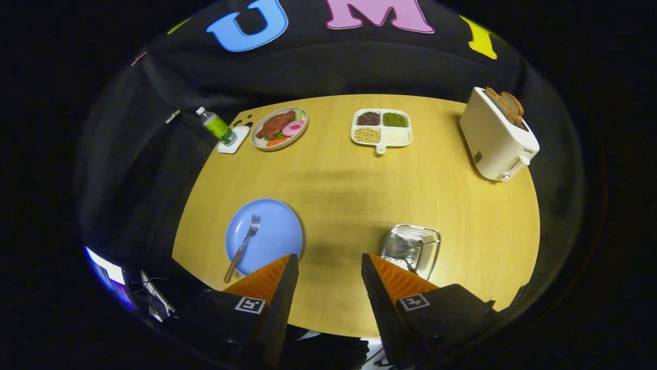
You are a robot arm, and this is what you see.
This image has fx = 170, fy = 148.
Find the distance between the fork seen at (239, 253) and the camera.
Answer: About 32.5 centimeters from the camera.
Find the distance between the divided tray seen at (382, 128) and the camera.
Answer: About 43.7 centimeters from the camera.
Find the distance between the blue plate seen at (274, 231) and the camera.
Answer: About 36.3 centimeters from the camera.
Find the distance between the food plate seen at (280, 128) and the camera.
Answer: About 53.0 centimeters from the camera.
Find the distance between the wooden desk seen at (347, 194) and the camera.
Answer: About 38.1 centimeters from the camera.
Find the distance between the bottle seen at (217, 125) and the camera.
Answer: About 50.2 centimeters from the camera.
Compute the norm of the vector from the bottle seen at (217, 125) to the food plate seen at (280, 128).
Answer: About 24.5 centimeters.
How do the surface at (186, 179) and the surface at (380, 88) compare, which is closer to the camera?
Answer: The surface at (380, 88) sits closer.
